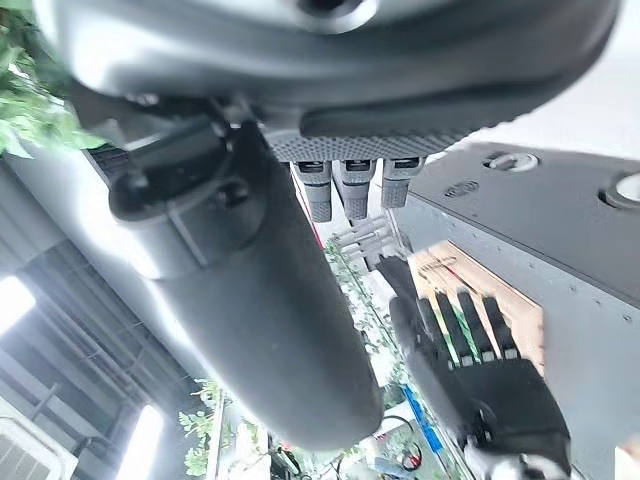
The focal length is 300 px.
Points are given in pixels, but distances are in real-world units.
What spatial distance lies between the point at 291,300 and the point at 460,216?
30.49 inches

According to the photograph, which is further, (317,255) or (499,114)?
(317,255)

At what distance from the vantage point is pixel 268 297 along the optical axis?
6.7 centimetres

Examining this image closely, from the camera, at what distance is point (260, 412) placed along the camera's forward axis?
82 millimetres

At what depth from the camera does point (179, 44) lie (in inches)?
1.69

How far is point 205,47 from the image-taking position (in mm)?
43

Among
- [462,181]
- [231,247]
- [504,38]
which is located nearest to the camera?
[504,38]

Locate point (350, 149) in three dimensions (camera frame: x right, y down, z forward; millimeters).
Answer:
(8, -25, 74)

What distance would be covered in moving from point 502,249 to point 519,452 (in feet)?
1.587

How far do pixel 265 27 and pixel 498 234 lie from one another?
727mm

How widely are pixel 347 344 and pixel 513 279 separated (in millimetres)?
726

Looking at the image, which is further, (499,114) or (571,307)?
(571,307)

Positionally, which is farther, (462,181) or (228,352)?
(462,181)

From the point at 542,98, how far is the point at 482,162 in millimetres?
944

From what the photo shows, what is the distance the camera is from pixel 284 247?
68 millimetres

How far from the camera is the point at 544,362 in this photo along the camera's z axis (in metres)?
0.691

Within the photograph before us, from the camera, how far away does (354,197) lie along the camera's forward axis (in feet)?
0.564

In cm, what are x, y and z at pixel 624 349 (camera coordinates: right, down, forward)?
(48.6, 15.8, 45.8)

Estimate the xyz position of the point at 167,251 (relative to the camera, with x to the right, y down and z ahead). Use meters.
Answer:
(-0.030, 0.000, 0.060)

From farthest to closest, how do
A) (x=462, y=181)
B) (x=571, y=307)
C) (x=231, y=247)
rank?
(x=462, y=181), (x=571, y=307), (x=231, y=247)

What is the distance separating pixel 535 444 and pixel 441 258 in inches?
22.26

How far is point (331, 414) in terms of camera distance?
0.084m

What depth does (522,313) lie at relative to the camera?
653 millimetres
